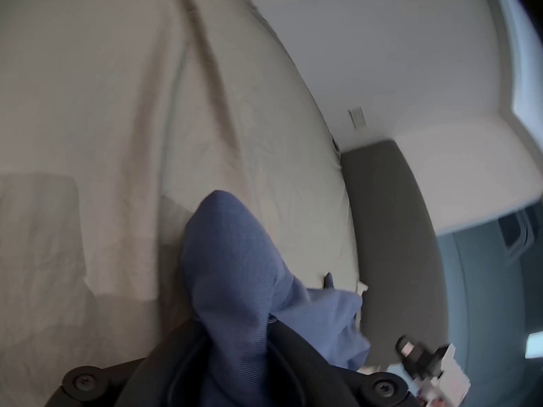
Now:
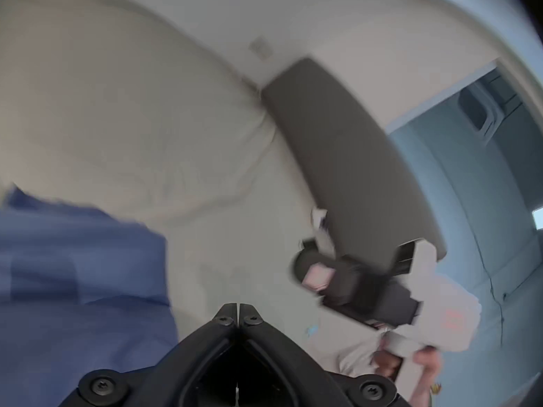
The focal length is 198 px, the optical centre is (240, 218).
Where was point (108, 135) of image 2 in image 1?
[298, 179]
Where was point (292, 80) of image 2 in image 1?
[371, 157]
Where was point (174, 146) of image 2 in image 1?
[317, 204]
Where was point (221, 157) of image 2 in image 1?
[329, 220]
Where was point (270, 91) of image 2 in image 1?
[350, 158]
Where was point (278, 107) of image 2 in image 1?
[353, 177]
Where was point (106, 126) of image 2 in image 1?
[296, 168]
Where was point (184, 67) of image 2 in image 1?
[305, 115]
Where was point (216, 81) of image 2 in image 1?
[316, 135]
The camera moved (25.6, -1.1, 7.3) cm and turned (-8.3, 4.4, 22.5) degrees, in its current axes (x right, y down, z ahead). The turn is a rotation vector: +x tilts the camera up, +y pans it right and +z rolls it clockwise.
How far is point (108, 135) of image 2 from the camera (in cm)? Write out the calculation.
Match in image 1: (298, 179)
Lens distortion: too large to triangulate
Estimated depth ≈ 26.4 cm
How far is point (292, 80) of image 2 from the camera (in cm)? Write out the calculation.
Match in image 1: (371, 157)
Lens distortion: too large to triangulate
Estimated depth ≈ 110.6 cm
